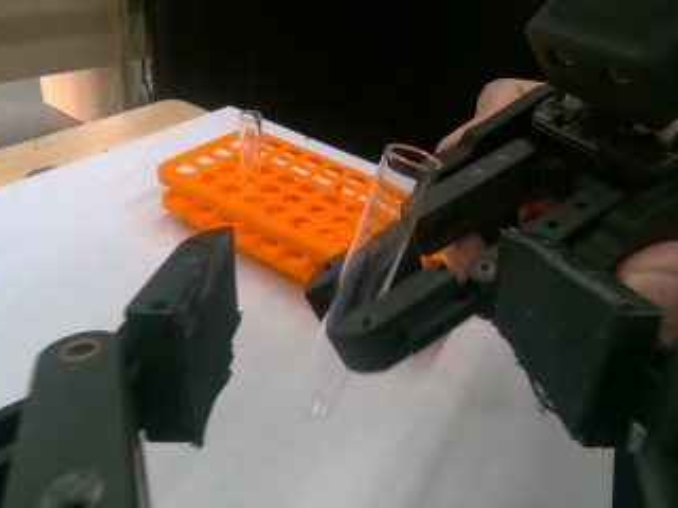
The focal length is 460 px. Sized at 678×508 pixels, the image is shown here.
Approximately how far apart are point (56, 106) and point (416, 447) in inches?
90.98

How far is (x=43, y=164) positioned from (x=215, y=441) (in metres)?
0.375

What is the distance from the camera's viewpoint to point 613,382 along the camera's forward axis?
71 millimetres

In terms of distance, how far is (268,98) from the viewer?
1.334 meters

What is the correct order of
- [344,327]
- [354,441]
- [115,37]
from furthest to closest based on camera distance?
[115,37]
[354,441]
[344,327]

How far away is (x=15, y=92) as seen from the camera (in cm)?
205.0

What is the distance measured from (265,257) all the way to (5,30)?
1500mm

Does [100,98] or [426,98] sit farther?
[100,98]

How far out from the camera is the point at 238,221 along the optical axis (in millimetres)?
341

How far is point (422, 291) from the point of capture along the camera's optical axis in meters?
0.126

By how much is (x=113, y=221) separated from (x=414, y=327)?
32.6 cm

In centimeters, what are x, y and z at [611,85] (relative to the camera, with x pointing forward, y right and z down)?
(12.0, 7.0, -4.3)

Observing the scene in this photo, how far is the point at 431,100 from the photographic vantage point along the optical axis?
1.051 meters

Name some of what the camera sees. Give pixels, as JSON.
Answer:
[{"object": "glass tube", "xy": [369, 271]}]

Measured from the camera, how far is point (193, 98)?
4.620 feet

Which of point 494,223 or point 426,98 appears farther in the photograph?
point 426,98

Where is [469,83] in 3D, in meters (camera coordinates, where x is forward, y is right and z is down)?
(0.991, 0.277, -0.364)

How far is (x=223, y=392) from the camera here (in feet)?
0.872
